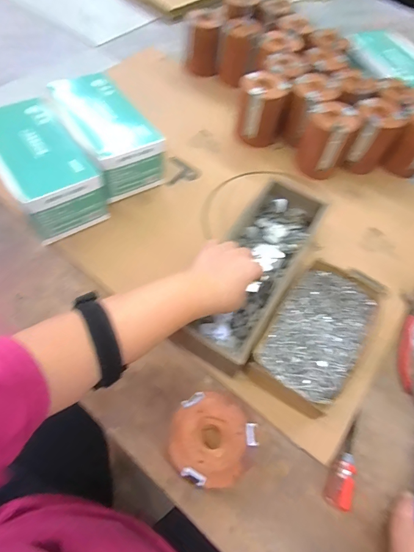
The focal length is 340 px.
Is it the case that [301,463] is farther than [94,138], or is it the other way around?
[94,138]

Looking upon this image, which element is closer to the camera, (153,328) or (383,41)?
(153,328)

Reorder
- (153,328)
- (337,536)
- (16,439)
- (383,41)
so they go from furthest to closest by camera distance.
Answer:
(383,41) > (337,536) > (153,328) > (16,439)

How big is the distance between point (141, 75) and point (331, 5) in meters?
0.632

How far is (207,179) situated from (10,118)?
300 mm

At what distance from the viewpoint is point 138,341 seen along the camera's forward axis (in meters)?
0.304

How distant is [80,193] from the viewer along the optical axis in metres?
0.448

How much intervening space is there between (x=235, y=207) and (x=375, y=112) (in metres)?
0.277

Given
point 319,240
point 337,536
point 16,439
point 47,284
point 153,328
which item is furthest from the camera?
point 319,240

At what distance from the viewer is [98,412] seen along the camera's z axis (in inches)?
15.53

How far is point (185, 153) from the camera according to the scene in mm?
605

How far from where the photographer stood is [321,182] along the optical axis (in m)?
0.595

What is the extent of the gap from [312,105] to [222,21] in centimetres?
27.8

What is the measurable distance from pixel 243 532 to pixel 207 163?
1.716 feet

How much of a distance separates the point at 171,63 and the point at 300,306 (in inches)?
24.16

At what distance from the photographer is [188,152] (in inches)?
23.91

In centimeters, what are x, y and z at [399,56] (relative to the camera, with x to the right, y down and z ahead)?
(38.1, -43.4, 66.7)

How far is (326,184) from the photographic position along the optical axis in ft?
1.948

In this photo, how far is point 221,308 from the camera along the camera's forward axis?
14.14 inches

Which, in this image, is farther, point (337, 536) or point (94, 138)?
point (94, 138)

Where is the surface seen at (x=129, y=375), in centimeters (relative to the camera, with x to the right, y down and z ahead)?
(-9.3, 12.0, 41.4)

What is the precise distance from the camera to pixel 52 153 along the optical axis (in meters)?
0.452

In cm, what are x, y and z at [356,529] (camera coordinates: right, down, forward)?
(15.3, 25.9, 35.5)
